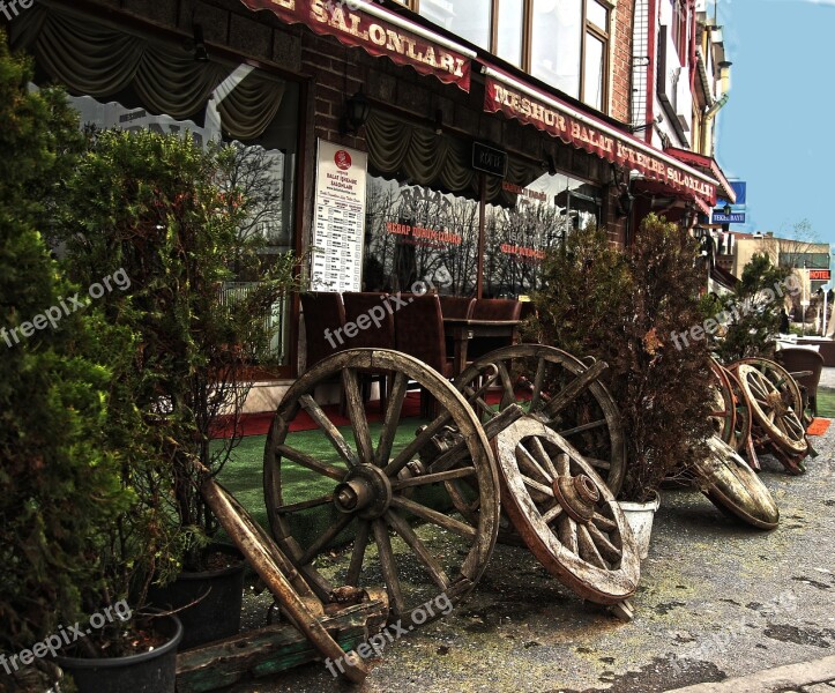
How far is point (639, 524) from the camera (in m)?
4.512
